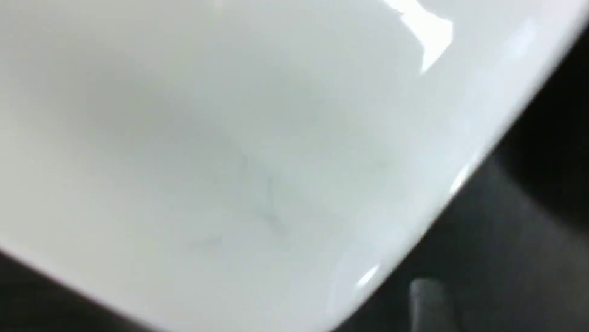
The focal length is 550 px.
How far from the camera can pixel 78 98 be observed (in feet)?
0.47

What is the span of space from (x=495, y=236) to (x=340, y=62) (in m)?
0.07

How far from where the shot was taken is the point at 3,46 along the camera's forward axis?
0.454ft

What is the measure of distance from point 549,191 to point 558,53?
0.132 ft

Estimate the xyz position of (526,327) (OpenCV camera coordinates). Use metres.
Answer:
(0.074, 0.051, 0.170)

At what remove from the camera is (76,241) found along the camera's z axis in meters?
0.15

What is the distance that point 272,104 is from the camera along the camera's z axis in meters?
0.15

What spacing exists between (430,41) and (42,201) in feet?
0.36

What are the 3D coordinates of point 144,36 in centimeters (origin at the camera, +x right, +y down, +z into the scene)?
(-3.7, -3.2, 14.0)

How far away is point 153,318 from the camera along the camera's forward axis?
0.15 meters

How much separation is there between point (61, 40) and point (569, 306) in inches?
6.48

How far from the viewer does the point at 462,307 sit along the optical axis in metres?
0.17

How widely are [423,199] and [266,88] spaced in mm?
53

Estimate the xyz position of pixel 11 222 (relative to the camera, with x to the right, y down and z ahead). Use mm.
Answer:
(-72, 15, 147)

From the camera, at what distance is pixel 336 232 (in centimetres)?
15.5

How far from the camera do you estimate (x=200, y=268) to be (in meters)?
0.15

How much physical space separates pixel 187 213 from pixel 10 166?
4.4 cm

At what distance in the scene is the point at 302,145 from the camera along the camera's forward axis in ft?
0.49
